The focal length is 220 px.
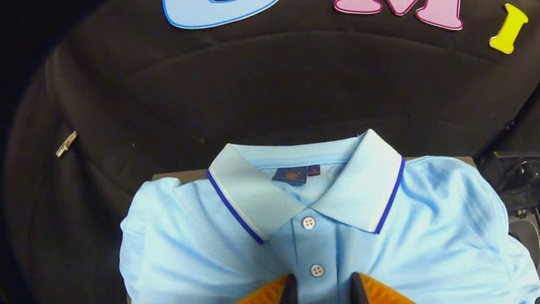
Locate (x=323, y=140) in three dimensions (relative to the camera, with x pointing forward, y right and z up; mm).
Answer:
(783, 195, 51)

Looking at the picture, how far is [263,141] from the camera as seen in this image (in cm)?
79.2

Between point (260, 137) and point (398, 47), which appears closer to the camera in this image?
point (398, 47)

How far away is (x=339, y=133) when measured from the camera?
0.754 m

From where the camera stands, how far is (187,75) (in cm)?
56.1

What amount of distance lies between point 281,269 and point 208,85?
59.8 cm

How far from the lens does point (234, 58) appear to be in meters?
0.538

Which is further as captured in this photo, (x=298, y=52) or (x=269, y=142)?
(x=269, y=142)

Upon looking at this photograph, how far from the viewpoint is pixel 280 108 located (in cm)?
67.7

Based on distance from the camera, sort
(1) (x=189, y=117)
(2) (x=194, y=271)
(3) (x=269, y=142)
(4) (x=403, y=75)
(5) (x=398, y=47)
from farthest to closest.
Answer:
(3) (x=269, y=142)
(1) (x=189, y=117)
(4) (x=403, y=75)
(5) (x=398, y=47)
(2) (x=194, y=271)

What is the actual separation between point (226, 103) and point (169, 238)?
55.5 cm

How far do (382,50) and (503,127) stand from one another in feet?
2.712

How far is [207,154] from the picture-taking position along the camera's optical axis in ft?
2.730

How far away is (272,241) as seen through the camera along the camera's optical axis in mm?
148

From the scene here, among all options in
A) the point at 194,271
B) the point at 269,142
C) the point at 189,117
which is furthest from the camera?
the point at 269,142

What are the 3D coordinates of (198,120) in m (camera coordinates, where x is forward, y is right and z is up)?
(0.698, -0.245, 0.127)

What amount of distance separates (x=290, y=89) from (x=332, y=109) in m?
0.159

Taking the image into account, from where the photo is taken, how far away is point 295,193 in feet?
0.565

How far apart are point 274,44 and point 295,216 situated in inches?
20.52

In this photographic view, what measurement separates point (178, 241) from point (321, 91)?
59.5 cm

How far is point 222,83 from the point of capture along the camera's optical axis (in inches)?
23.50

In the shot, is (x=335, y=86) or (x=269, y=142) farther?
(x=269, y=142)

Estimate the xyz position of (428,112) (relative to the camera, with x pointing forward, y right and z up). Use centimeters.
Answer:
(63.0, 56.0, 19.8)
